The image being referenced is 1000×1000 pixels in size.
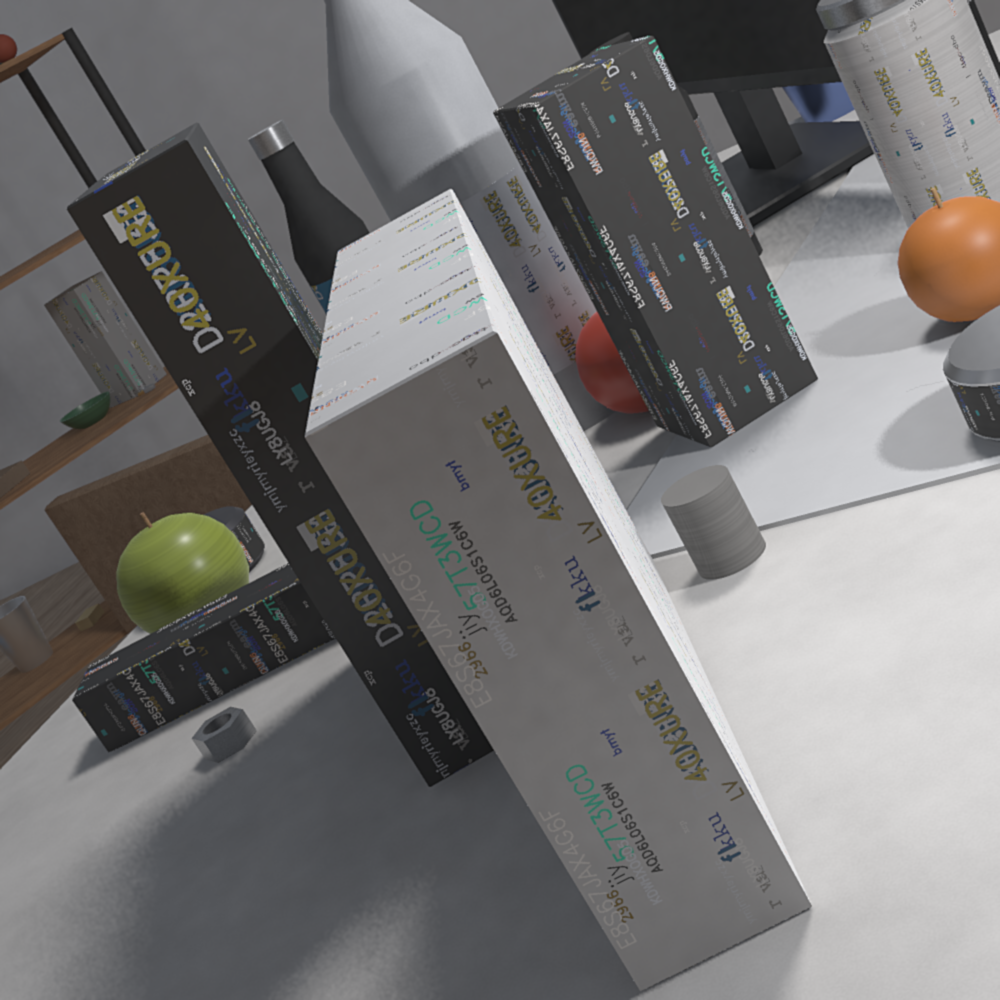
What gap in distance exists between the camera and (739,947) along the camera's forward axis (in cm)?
46.1

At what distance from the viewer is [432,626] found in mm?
425

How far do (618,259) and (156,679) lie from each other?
33.5cm

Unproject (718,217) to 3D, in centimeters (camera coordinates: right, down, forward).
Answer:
(10.9, -14.1, 79.5)

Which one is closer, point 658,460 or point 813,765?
point 813,765

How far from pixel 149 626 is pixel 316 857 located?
342 millimetres

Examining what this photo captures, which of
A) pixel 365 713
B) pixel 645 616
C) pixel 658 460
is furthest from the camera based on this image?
pixel 658 460

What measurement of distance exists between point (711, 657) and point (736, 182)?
0.738m

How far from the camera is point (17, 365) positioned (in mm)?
4176

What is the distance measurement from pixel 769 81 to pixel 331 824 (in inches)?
27.57

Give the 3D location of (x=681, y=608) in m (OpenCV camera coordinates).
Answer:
(0.077, 0.046, 0.677)

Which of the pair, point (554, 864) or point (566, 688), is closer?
point (566, 688)

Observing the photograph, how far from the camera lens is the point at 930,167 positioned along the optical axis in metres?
0.890

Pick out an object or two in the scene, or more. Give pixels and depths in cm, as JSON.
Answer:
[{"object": "nut", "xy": [224, 734], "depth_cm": 78.1}, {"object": "box", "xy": [200, 658], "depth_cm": 85.8}]

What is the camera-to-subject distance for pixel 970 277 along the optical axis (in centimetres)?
75.8

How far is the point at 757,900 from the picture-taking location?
1.503 feet

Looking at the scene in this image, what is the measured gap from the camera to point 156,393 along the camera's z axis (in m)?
2.551

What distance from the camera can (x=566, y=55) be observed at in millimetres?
3765
